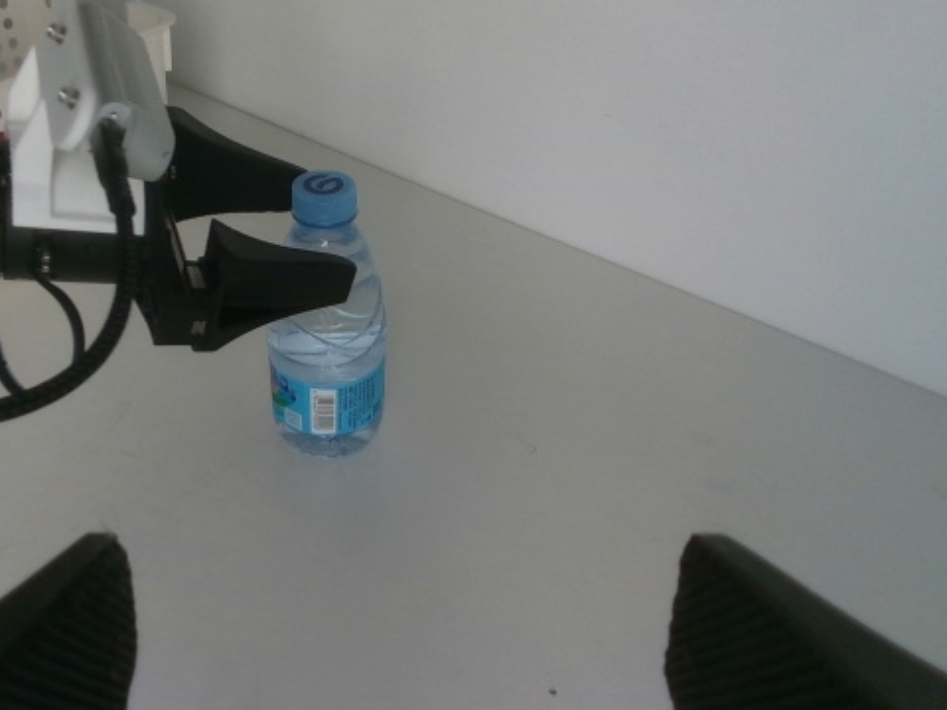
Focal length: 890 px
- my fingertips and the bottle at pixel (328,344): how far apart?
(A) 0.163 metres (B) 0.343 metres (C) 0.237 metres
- (B) 0.343 metres
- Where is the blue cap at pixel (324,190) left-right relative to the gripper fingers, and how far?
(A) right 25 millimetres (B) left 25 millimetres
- (B) left 25 millimetres
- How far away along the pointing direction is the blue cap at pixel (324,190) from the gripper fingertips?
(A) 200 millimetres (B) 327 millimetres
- (B) 327 millimetres
